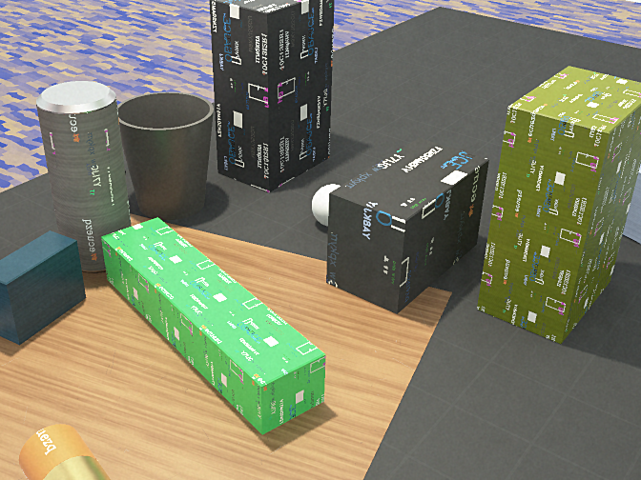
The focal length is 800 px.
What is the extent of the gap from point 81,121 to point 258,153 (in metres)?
0.198

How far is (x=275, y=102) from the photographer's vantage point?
0.678m

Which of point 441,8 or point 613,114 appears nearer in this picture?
point 613,114

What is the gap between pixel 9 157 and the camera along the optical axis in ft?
8.998

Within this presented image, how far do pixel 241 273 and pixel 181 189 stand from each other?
99mm

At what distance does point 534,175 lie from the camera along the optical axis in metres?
0.501

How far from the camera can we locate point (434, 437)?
1.530 feet

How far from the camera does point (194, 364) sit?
0.511m

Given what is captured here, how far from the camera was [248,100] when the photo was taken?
683 mm

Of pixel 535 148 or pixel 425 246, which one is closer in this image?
pixel 535 148

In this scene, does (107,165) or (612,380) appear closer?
(612,380)

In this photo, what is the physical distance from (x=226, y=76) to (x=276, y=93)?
1.87 inches

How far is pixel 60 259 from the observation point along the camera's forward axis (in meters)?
0.539

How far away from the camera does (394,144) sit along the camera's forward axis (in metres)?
0.810

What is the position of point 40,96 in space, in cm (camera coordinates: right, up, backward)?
(-18.9, 9.7, -54.4)

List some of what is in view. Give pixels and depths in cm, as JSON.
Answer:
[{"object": "can", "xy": [85, 165], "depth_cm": 55.0}, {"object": "box", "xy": [404, 222], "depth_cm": 52.6}, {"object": "cup", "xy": [167, 152], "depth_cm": 62.9}]

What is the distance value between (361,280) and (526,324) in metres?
0.117

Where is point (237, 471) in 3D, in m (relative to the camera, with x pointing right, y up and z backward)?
(-0.045, -0.127, -0.440)
